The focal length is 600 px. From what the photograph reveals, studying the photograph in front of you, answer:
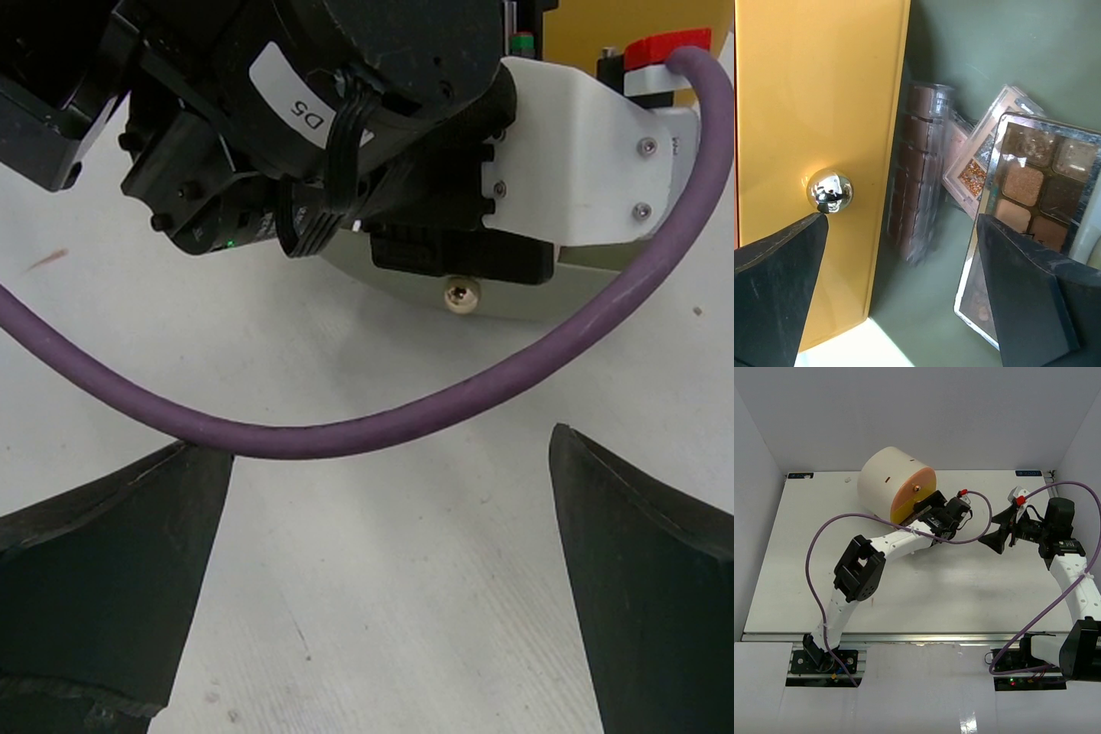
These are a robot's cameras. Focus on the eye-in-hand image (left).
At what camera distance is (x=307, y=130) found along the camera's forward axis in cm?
14.8

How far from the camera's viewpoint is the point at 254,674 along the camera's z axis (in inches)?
12.94

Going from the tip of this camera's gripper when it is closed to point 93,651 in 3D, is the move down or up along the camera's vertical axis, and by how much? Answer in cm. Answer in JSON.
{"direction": "down", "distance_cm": 2.3}

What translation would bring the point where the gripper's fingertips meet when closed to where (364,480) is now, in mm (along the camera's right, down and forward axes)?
(-7, 51, 219)

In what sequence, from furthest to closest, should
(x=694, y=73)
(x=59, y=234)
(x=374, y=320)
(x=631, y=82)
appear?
(x=59, y=234) > (x=374, y=320) > (x=631, y=82) > (x=694, y=73)

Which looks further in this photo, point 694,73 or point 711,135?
point 694,73

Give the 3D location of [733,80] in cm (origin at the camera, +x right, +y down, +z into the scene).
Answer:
(30.7, -24.1, 47.9)

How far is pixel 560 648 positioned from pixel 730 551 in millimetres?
279

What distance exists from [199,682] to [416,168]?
291 mm

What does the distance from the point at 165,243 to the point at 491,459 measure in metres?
0.296

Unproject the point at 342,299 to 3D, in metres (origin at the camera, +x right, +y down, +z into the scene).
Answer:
(-0.017, -0.048, 0.430)

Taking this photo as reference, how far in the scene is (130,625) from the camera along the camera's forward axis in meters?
0.101

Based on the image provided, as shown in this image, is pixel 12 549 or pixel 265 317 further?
pixel 265 317

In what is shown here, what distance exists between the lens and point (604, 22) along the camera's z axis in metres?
0.300

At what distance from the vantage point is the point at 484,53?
0.142 m

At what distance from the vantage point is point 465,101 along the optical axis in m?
0.139

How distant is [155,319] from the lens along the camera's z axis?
0.443 meters

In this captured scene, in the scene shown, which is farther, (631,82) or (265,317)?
(265,317)

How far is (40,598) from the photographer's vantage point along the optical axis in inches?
3.04

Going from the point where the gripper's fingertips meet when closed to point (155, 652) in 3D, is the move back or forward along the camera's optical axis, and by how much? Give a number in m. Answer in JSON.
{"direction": "back", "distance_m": 0.039}

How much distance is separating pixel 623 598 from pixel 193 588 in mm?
86

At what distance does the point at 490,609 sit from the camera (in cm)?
32.6

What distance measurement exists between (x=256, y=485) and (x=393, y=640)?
12.4cm

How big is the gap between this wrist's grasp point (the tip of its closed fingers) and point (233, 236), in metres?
0.089

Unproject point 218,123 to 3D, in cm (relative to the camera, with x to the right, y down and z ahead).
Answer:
(-3.9, -6.3, 15.9)

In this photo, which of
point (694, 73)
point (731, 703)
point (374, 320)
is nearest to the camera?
point (731, 703)

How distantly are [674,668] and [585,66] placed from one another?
33.0cm
